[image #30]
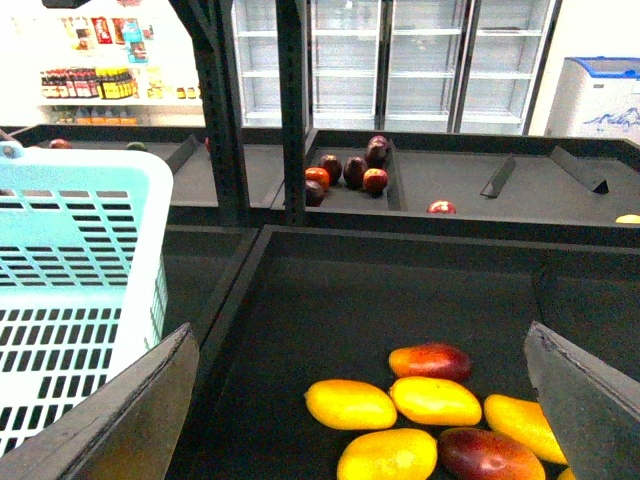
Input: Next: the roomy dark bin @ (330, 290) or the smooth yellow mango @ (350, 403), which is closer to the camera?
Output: Looks like the smooth yellow mango.
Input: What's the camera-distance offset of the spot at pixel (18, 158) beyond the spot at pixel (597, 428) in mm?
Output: About 239 millimeters.
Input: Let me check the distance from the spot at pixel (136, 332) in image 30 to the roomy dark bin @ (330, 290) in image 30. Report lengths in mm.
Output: Looks like 564 millimeters.
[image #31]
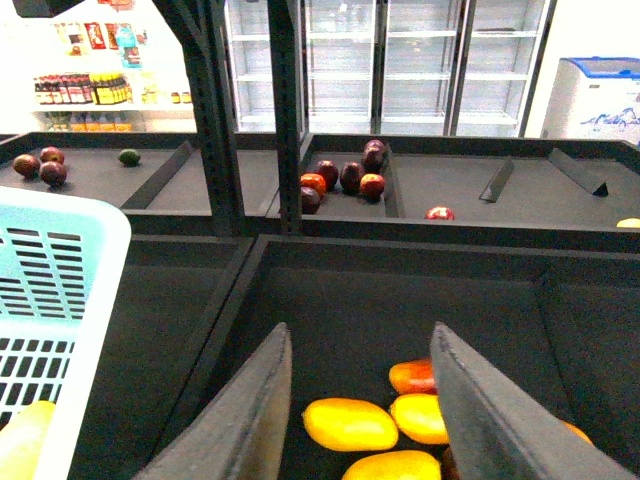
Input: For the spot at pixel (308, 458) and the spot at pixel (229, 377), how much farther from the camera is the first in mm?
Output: It's 426 millimeters deeper.
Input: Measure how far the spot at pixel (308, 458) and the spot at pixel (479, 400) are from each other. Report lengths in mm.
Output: 489 millimeters
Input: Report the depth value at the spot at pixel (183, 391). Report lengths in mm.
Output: Close to 523 millimeters.
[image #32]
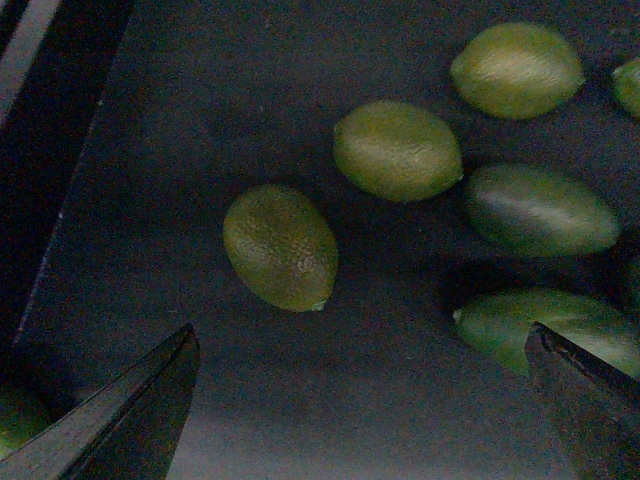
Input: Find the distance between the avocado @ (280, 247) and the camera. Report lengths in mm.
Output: Around 226 millimeters.
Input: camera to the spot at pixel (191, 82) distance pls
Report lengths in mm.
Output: Its depth is about 337 millimeters.
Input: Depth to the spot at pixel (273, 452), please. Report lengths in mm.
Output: The camera is 226 millimeters from the spot at pixel (273, 452).
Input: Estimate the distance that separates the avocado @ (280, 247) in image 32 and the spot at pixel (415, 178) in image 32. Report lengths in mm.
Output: Looks like 95 millimeters.
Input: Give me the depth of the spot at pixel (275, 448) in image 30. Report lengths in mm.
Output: Somewhere near 507 millimeters.
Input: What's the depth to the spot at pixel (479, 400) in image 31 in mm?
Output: About 73 millimeters.
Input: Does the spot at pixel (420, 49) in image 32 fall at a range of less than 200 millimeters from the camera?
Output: no
